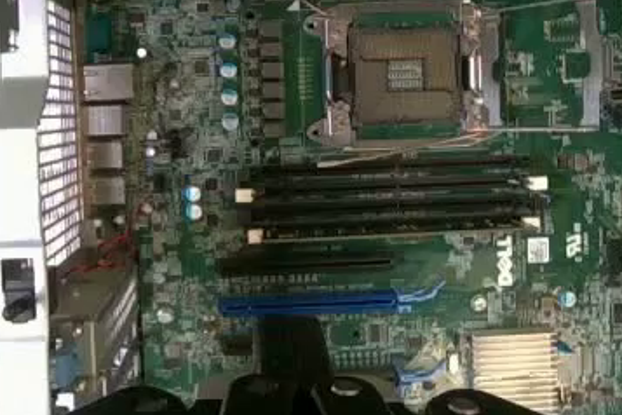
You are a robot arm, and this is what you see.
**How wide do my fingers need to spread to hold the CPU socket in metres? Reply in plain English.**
It measures about 0.081 m.

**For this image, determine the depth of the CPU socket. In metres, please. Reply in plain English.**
Maybe 0.354 m.

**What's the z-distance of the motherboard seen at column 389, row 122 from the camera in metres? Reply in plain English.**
Depth: 0.353 m.

